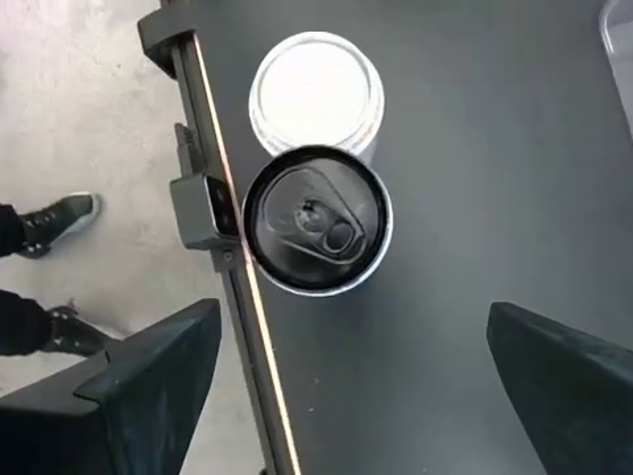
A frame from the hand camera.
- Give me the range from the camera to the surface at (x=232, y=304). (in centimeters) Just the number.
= 32.0
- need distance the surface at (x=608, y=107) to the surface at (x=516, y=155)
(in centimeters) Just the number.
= 7.3
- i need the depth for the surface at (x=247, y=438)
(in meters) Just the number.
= 1.144
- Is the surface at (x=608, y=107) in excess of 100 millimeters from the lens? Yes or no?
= yes
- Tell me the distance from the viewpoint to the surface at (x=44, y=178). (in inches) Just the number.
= 49.8
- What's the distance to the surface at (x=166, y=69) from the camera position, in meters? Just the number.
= 0.364
